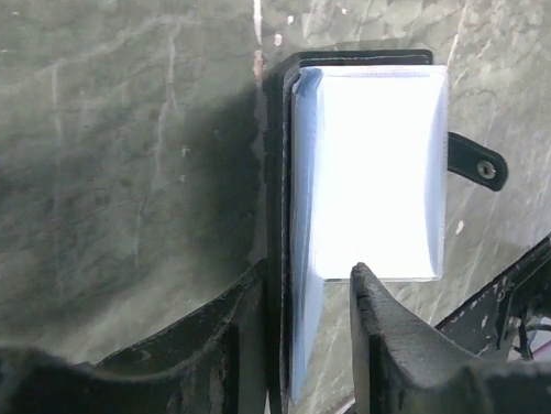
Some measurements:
**Question:** For this image, determine the depth of pixel (213, 222).
A) 0.018 meters
B) 0.082 meters
C) 0.039 meters
D) 0.174 meters
**Answer:** D

**Question:** Which is the far one, pixel (423, 164) or pixel (516, 339)?
A) pixel (423, 164)
B) pixel (516, 339)
**Answer:** B

**Question:** How far off is pixel (144, 189) from whoever took this picture?
A) 0.152 meters
B) 0.330 meters
**Answer:** A

**Question:** Say the depth of pixel (199, 22).
A) 0.149 meters
B) 0.767 meters
C) 0.257 meters
D) 0.444 meters
**Answer:** A

**Question:** Tell me the distance from the camera to pixel (70, 344).
A) 0.150 meters
B) 0.249 meters
**Answer:** A

**Question:** How far does pixel (155, 173) lie from the point of view of this shot?
A) 0.321 meters
B) 0.153 meters
C) 0.073 meters
**Answer:** B

